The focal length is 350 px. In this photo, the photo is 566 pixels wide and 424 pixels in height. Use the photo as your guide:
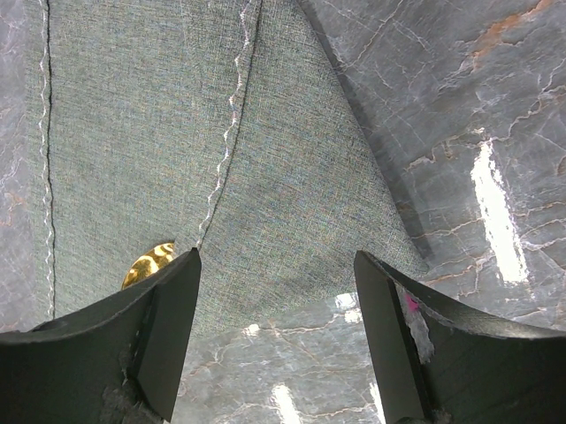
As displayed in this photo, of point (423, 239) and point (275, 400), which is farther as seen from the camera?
point (275, 400)

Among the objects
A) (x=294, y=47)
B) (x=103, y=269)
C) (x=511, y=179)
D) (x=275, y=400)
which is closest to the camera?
(x=511, y=179)

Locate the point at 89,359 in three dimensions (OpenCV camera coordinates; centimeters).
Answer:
(-3.6, 2.7, 6.4)

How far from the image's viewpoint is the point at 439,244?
19.0cm

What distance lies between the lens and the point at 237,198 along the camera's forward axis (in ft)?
0.767

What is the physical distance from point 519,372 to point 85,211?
0.324 m

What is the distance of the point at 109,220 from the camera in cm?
29.0

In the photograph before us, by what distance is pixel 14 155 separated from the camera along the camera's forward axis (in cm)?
31.9

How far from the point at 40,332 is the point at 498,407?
8.5 centimetres

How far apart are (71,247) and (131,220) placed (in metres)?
0.090

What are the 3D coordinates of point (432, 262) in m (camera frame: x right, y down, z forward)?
(0.086, 0.028, 0.194)

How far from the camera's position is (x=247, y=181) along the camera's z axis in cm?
22.8

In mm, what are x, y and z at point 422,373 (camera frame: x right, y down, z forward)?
(33, 38, 81)

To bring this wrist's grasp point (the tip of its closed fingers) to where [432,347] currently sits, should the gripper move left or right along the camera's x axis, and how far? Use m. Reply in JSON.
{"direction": "right", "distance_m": 0.035}

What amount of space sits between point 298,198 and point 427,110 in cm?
8.7

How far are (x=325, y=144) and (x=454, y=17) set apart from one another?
8.5cm

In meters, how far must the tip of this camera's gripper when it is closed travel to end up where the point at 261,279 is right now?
0.092

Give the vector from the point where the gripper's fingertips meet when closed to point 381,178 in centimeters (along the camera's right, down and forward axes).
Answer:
(5.6, -3.9, 3.7)

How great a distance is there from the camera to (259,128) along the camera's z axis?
0.705 feet

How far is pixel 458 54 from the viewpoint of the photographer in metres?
0.163

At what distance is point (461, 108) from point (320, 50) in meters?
0.079

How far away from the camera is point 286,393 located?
0.869ft

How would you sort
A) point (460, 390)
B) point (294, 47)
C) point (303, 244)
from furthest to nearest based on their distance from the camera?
point (303, 244) → point (294, 47) → point (460, 390)

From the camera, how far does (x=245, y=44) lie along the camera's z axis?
0.203 m

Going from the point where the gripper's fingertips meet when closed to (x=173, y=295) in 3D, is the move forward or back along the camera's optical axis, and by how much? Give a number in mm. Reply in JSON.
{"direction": "back", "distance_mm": 37}

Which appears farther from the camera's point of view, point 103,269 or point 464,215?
point 103,269

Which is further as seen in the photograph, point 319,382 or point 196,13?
point 319,382
